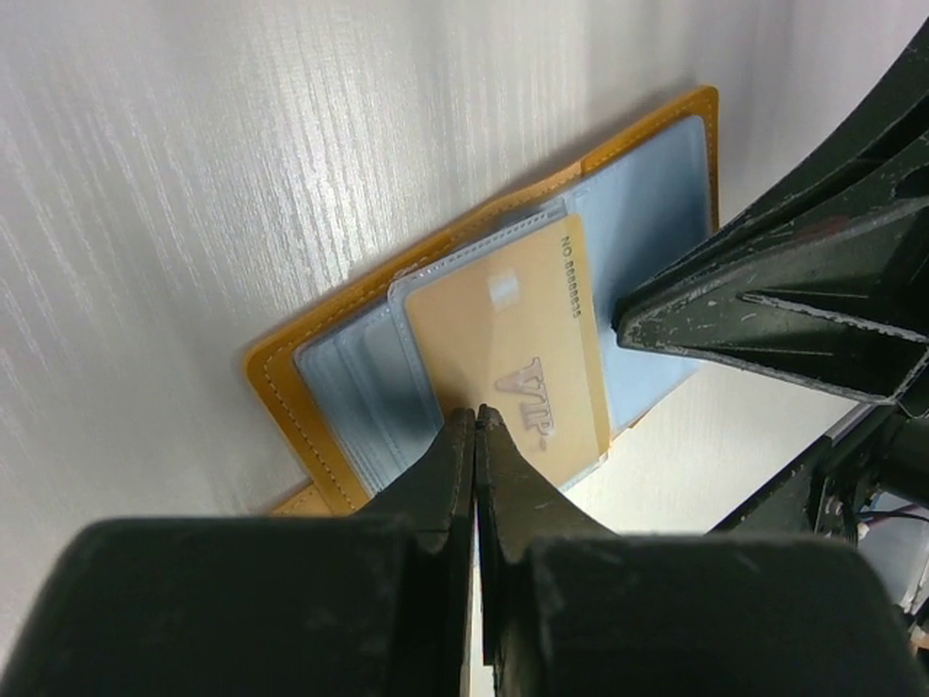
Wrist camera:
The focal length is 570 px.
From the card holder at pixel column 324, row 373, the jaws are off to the right as seen in the photo.
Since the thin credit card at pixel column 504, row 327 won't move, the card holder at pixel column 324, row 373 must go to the right in the image to meet it.
